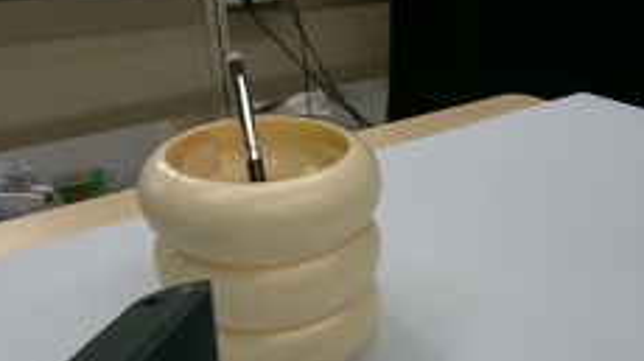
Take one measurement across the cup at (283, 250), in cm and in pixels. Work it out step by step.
Physical size ≈ 9.5 cm
Edge pixels: (155, 250), (379, 250)
Apparent size = 379 - 155 = 224 px
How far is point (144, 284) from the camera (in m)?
0.344
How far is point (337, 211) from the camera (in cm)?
23.8
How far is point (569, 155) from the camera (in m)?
0.523
